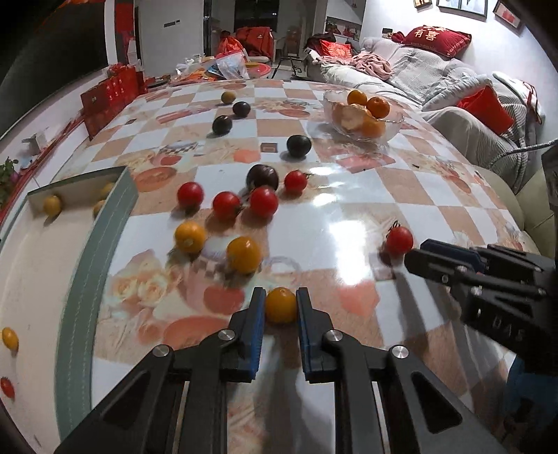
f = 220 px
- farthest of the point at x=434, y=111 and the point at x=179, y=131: the point at x=434, y=111
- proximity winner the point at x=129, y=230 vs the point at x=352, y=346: the point at x=352, y=346
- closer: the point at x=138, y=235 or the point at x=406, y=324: the point at x=406, y=324
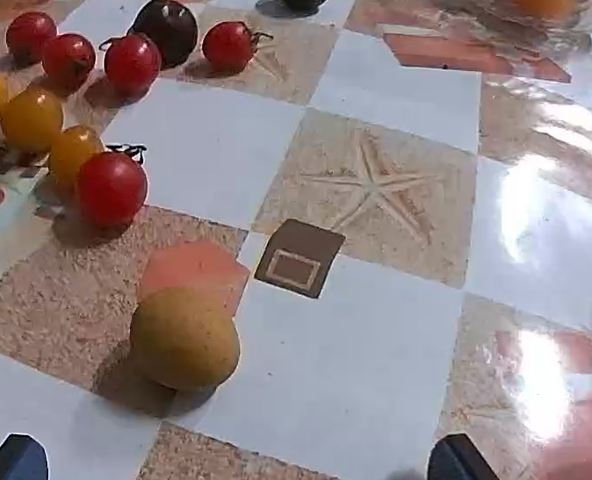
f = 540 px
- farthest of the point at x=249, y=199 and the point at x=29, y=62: the point at x=29, y=62
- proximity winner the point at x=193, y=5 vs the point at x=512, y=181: the point at x=512, y=181
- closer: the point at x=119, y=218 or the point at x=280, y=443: the point at x=280, y=443
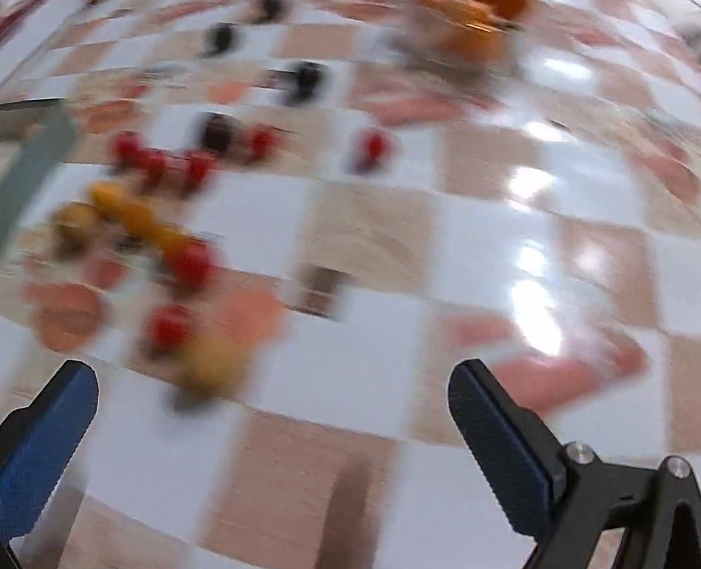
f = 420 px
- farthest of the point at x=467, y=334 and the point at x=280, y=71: the point at x=280, y=71
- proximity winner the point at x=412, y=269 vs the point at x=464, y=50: the point at x=412, y=269
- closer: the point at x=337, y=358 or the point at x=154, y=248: the point at x=337, y=358
